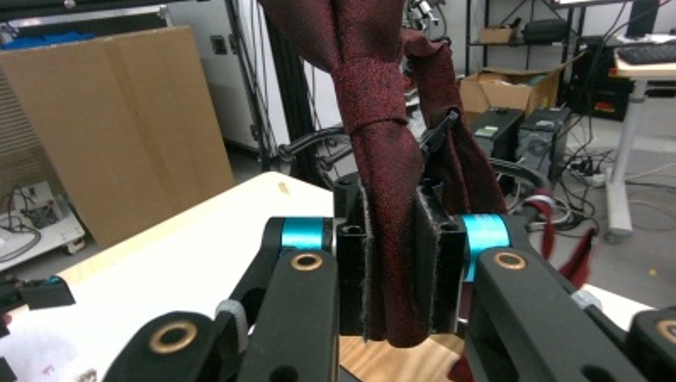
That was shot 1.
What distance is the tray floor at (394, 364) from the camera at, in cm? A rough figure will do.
The camera sees the tray floor at (394, 364) at a depth of 31 cm.
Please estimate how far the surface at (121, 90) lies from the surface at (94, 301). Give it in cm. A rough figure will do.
distance from the surface at (121, 90) to the surface at (94, 301) is roughly 148 cm
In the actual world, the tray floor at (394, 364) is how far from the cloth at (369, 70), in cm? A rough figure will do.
Measured point to point, the tray floor at (394, 364) and the cloth at (369, 70) are 29 cm apart.
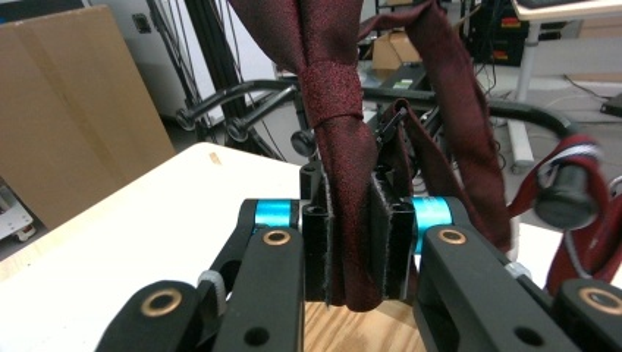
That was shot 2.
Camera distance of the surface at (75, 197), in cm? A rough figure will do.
The estimated depth of the surface at (75, 197) from the camera is 161 cm.
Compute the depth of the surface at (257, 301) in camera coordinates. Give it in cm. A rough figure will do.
Along the camera's viewing axis, the surface at (257, 301) is 5 cm out.
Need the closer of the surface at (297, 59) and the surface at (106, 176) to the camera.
The surface at (297, 59) and the surface at (106, 176) differ in depth, and the closer of them is the surface at (297, 59).
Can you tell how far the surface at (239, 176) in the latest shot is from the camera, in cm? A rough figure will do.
From the lens, the surface at (239, 176) in the latest shot is about 48 cm away.
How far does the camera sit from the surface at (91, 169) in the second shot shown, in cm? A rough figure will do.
The depth at the surface at (91, 169) in the second shot shown is 164 cm.
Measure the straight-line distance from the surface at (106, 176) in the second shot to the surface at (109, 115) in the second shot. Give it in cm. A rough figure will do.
Measured in 3D, the distance from the surface at (106, 176) in the second shot to the surface at (109, 115) in the second shot is 33 cm.
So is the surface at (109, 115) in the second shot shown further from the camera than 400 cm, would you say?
no
